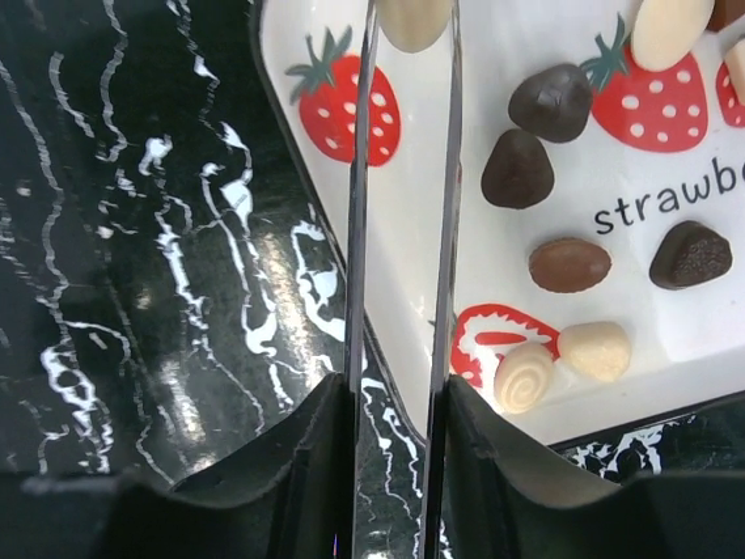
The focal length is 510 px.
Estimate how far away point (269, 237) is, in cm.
26.8
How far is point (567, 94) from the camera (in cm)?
21.9
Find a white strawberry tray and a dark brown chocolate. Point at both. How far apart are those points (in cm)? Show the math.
White strawberry tray: at (669, 153), depth ≈ 23.2 cm
Dark brown chocolate: at (549, 105), depth ≈ 22.2 cm
Offset in the image plane ≈ 6.1 cm
Depth offset = 23.2 - 22.2 = 1.0 cm
Straight-line distance = sqrt(offset in the image plane^2 + depth offset^2) = sqrt(6.1^2 + 1.0^2) = 6.2 cm
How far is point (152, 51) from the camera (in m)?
0.248
